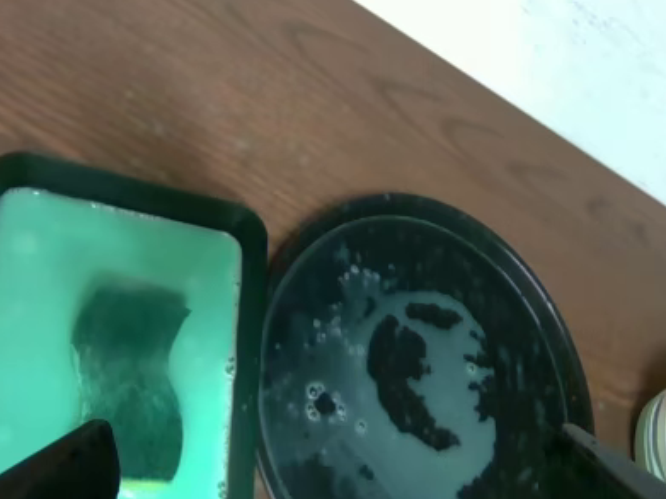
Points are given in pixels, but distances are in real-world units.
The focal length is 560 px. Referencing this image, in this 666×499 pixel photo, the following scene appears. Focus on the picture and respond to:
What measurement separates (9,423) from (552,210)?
0.589 m

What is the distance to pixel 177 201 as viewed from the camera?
0.413m

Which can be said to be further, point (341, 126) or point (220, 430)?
point (341, 126)

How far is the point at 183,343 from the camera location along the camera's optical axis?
384 mm

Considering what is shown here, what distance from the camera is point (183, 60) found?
484 millimetres

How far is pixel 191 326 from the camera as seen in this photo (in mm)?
391

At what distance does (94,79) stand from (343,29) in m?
0.280

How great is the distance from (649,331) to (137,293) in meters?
0.599

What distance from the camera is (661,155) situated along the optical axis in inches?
28.70

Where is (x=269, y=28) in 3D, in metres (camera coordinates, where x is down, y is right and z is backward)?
(-0.219, -0.063, -0.550)

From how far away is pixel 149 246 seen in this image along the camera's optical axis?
397mm

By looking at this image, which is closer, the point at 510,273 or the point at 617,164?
the point at 510,273

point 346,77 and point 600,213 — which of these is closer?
point 346,77

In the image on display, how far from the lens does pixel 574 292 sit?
2.061 feet

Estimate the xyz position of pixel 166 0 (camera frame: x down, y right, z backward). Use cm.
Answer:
(-22.5, -15.1, -49.9)

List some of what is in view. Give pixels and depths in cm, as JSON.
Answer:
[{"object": "sponge", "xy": [132, 375], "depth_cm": 35.9}]

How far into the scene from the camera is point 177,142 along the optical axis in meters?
0.450

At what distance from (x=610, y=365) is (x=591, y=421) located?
0.307 ft
